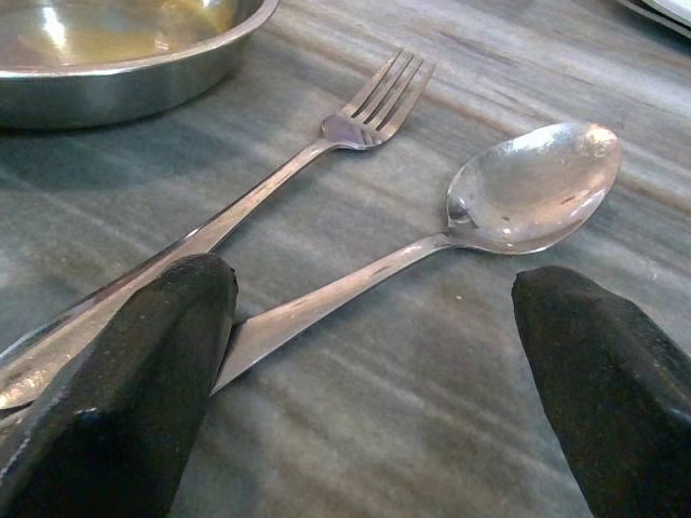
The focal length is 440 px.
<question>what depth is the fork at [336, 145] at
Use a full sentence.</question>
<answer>The camera is separated from the fork at [336, 145] by 14.3 centimeters.</answer>
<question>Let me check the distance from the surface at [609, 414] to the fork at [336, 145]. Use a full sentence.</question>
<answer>The 3D distance between the surface at [609, 414] and the fork at [336, 145] comes to 10.7 centimeters.</answer>
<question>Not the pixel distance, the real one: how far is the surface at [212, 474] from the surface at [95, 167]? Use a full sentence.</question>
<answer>The surface at [95, 167] lies at a distance from the surface at [212, 474] of about 9.1 centimeters.</answer>
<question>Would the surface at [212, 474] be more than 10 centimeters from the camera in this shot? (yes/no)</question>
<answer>No</answer>
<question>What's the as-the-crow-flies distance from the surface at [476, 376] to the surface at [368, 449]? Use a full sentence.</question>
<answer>The segment joining the surface at [476, 376] and the surface at [368, 449] has a length of 3.1 centimeters.</answer>
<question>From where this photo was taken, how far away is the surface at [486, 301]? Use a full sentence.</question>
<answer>The camera's distance to the surface at [486, 301] comes out to 11.3 centimeters.</answer>
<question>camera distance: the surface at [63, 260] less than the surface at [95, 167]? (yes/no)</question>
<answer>Yes</answer>
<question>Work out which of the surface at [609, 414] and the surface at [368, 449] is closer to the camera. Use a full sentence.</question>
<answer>Of the surface at [609, 414] and the surface at [368, 449], the one in front from the camera's view is the surface at [609, 414].</answer>
